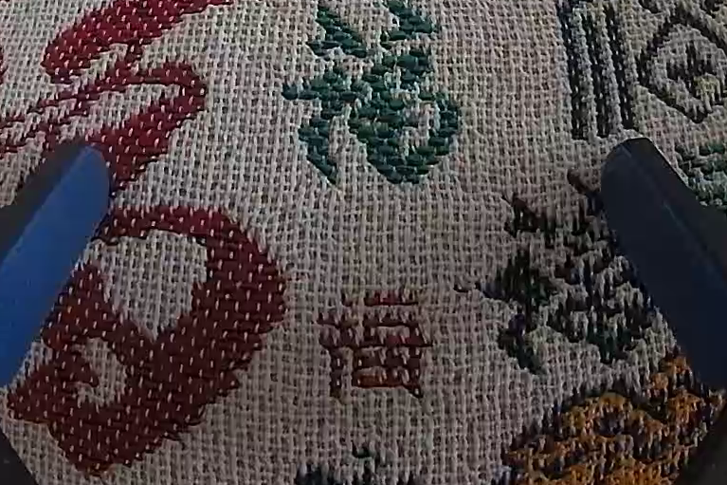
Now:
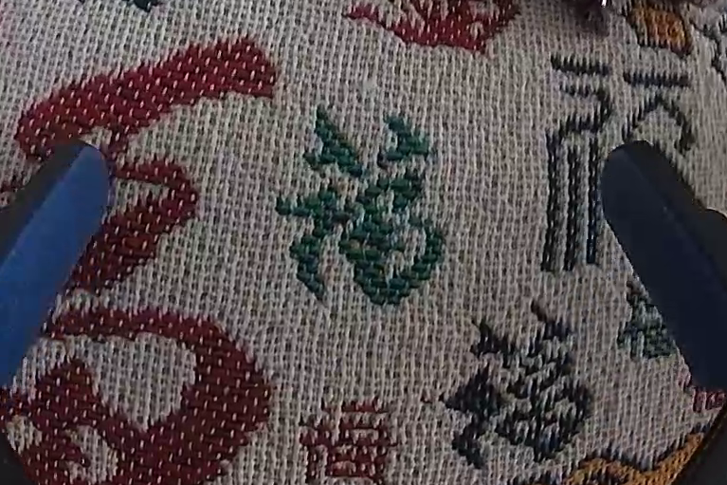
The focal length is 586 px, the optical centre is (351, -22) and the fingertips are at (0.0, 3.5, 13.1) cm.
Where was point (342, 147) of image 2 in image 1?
[344, 32]
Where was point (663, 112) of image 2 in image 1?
out of view
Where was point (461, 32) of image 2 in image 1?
out of view
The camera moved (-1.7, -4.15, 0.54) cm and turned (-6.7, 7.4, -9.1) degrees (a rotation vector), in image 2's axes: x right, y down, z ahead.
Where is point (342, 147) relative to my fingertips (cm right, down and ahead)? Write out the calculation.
In image 1: (344, 32)
Lens distortion: small
Corrected for the turn = (344, 32) rotated by (6.7, -7.4, 9.1) degrees = (265, -44)
Disparity in y = -44 - 147 = -191 px
Pixels from centre = -44 - (-22) = -22 px
Depth = (focal length * move down - pixels from centre * move ahead) / disparity = (586 * (-4.15) - (-22) * 0.54) / (-191) = (-2431.9 - (-11.88)) / (-191) = -2420.02 / (-191) = 12.7 cm
Right of the camera = (x - centre x) * depth / focal length = (342 - 351) * 12.7 / 586 = -0.2 cm
Down from the camera = (y - centre y) * depth / focal length = (147 - (-22)) * 12.7 / 586 = 3.7 cm
Offset = (right, down, depth) - fingertips = (-0.2, 3.7, 12.7) - (0.0, 3.5, 13.1) = (-0.2, 0.2, -0.4) cm
Between the fingers? yes
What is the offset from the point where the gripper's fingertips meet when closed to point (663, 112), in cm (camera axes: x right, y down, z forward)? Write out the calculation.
In image 1: out of view, so can't triangulate
Depth by eye: about 14.1 cm
Right of the camera: about 8.5 cm
Down from the camera: about 3.7 cm
Offset = (right, down, depth) - fingertips = (8.5, 3.7, 14.1) - (0.0, 3.5, 13.1) = (8.5, 0.2, 1.0) cm
Between the fingers? no
